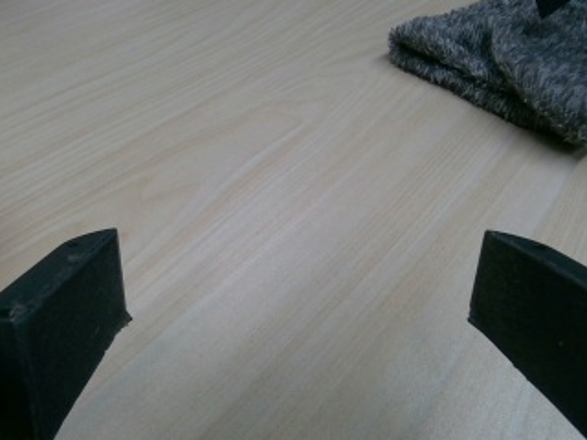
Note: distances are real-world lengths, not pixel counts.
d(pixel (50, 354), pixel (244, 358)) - 78 mm
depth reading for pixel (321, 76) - 258 mm
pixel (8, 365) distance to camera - 57 mm
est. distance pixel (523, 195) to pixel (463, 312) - 74 mm
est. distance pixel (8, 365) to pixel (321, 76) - 240 mm
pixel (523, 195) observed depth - 188 mm
